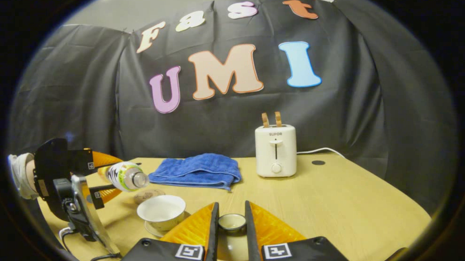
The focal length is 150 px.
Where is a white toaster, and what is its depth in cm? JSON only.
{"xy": [275, 138], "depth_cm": 41.6}
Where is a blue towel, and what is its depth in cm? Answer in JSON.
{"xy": [208, 171], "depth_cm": 45.4}
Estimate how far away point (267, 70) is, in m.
0.667
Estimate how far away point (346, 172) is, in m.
0.383
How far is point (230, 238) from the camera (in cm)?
10.0
